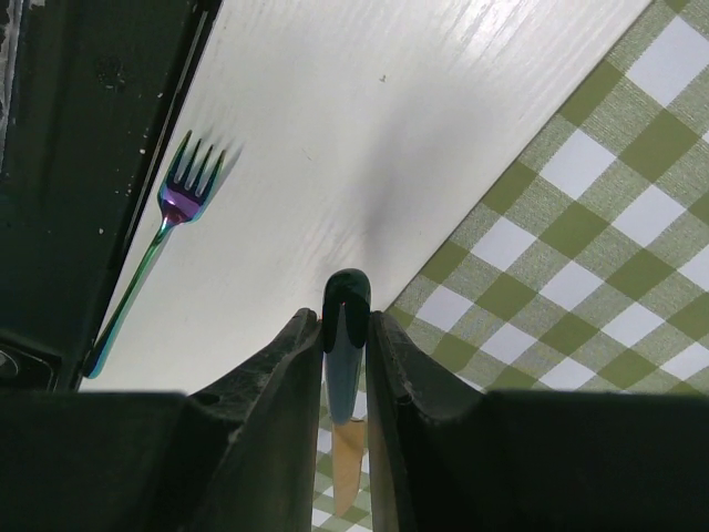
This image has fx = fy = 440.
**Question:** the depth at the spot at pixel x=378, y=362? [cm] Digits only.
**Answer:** 9.3

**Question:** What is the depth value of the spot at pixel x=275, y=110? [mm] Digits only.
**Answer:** 194

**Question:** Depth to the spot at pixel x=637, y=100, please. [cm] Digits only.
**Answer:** 18.0

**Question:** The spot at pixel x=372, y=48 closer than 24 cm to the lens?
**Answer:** yes

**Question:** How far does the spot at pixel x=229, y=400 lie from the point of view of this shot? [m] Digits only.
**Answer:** 0.071

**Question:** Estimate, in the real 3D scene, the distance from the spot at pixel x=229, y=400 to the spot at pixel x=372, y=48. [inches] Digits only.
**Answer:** 6.2

